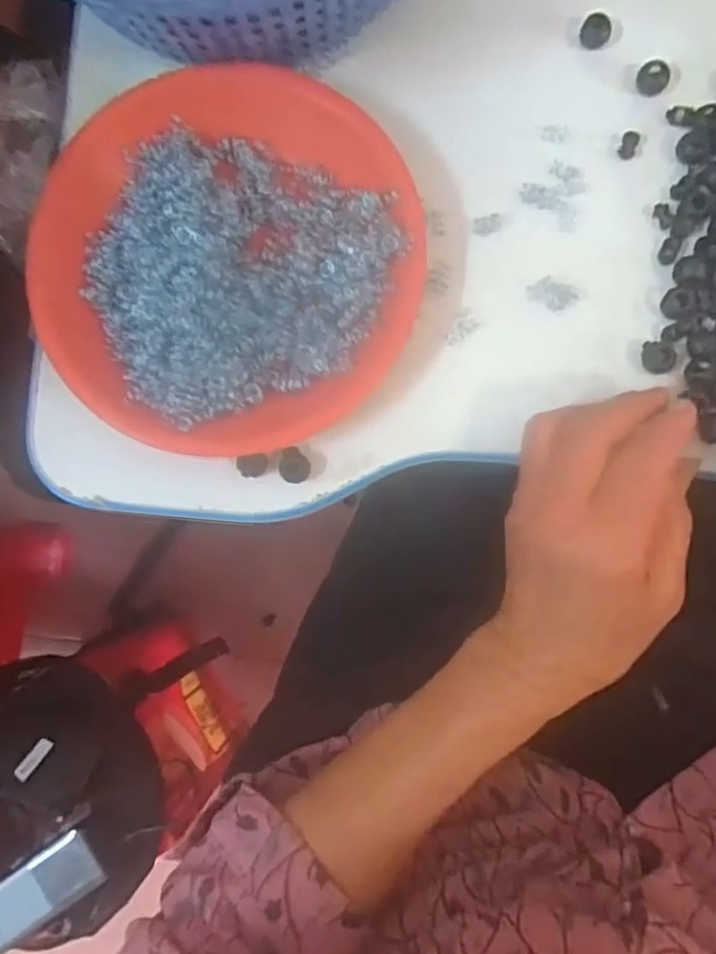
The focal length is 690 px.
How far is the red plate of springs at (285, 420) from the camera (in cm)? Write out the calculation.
Edge pixels: (26, 259), (426, 259)
True size ≈ 20.2 cm
Size in pixels = 426 - 26 = 400 px
Distance from the camera = focal length × true size / size in pixels = 690 × 20.2 / 400 = 34.8 cm
